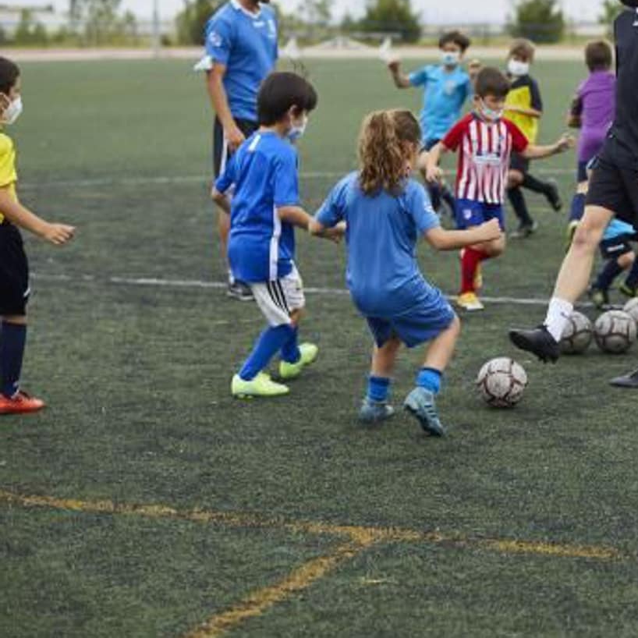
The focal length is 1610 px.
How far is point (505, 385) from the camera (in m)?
8.492
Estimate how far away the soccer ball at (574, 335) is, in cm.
983.6
